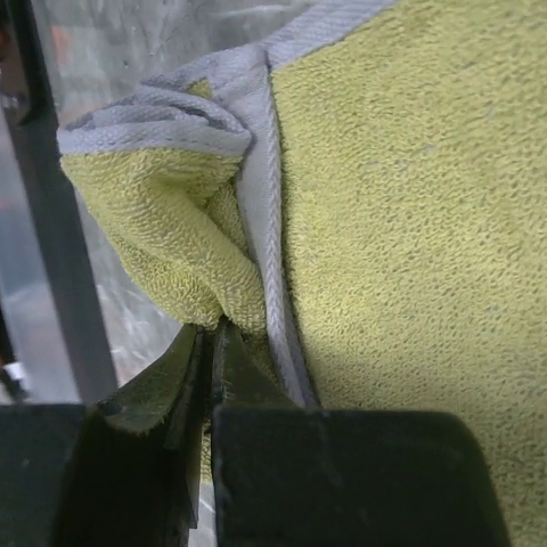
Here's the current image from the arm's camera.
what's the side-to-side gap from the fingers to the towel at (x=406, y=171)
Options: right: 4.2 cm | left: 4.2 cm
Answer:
right: 4.2 cm
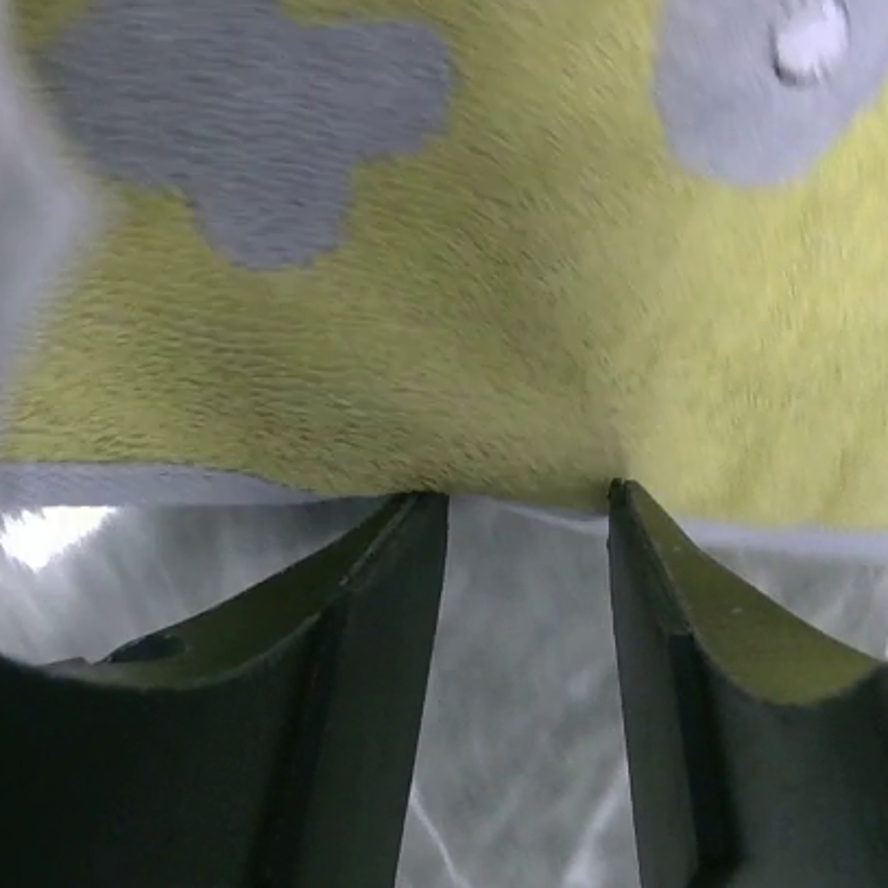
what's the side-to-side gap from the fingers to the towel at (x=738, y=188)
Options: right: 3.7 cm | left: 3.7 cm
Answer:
right: 3.7 cm
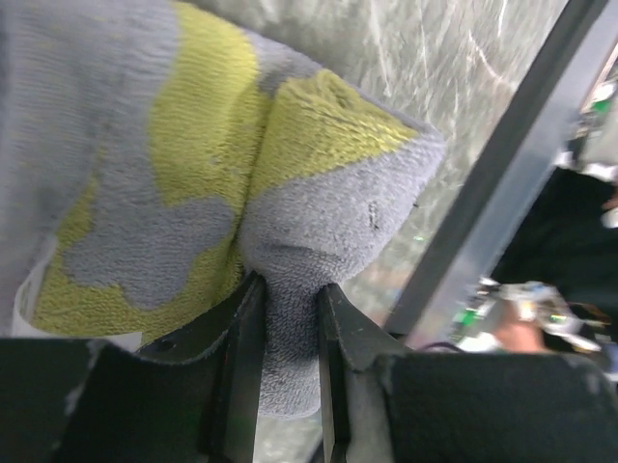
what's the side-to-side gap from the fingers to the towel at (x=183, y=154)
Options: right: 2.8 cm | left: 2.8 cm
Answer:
left: 2.8 cm
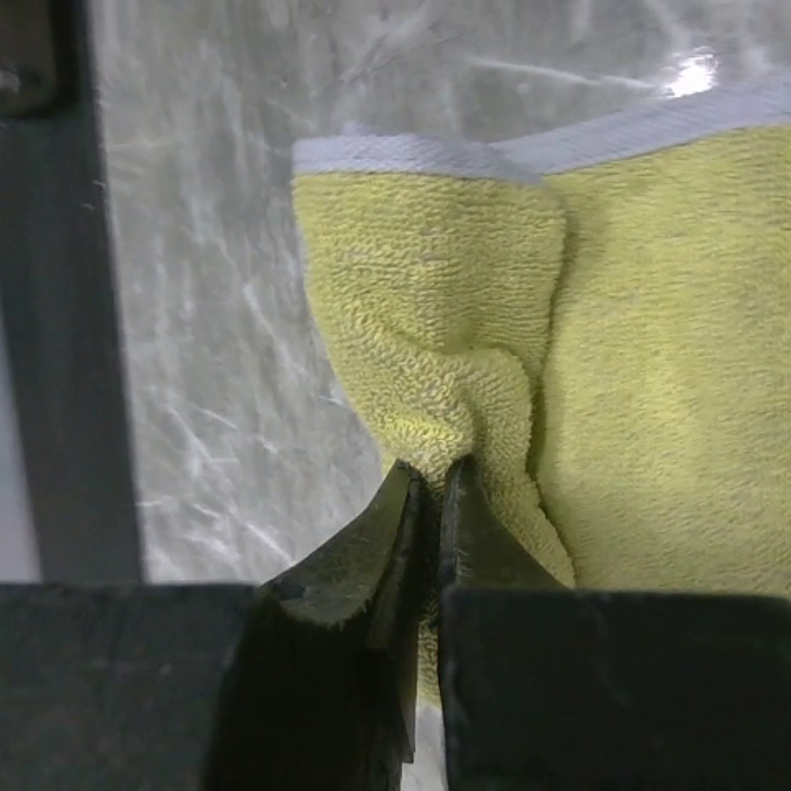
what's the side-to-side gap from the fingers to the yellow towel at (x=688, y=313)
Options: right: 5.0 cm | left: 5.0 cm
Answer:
right: 5.0 cm
